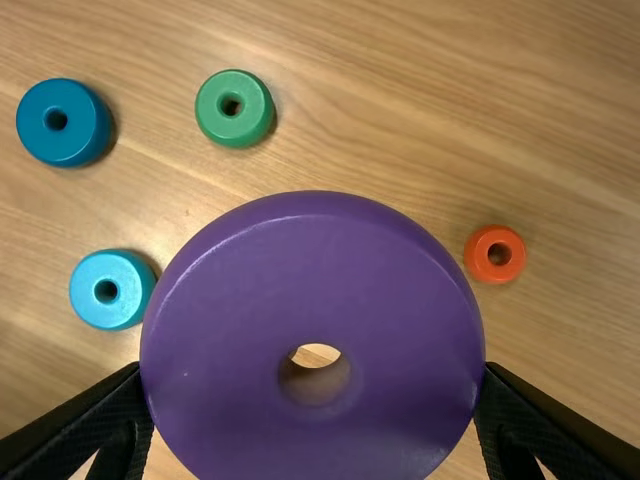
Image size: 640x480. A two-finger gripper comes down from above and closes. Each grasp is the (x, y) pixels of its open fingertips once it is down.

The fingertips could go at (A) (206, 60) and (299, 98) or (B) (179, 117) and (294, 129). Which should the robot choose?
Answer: B

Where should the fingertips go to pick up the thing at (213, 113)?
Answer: [[194, 142], [279, 83]]

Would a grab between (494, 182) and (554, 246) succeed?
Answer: No

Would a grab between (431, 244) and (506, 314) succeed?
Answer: No

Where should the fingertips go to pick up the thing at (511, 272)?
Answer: [[485, 296], [493, 211]]

